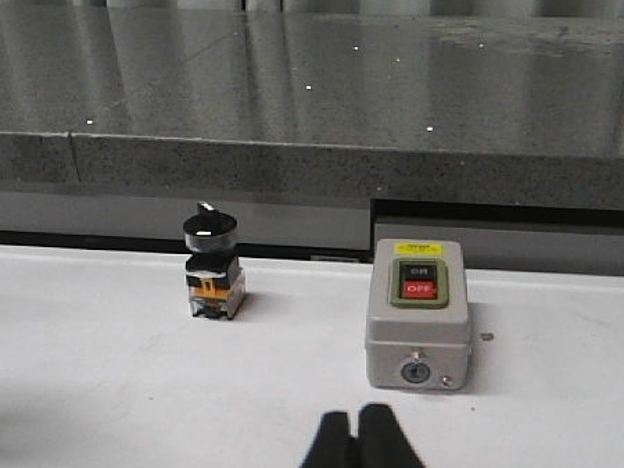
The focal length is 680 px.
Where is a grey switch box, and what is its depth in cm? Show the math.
Pixel: (418, 339)
Edge pixels: (367, 313), (468, 317)
Apparent span = √((468 − 367)² + (317 − 313)²) = 101 px
Actual span ≈ 5.5 cm
Depth = focal length × actual span / apparent span = 680 × 5.5 / 101 = 37.0 cm
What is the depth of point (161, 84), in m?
0.64
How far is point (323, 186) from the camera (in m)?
0.50
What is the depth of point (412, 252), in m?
0.43
